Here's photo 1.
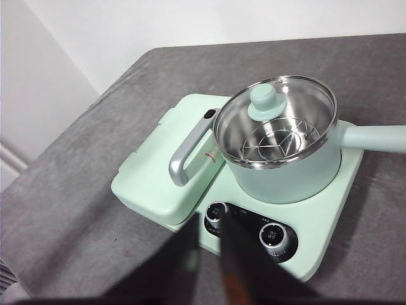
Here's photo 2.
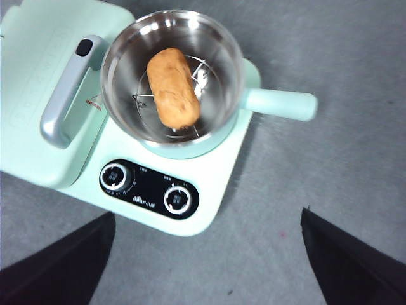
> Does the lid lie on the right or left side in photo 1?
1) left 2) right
2
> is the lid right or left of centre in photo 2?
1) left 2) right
1
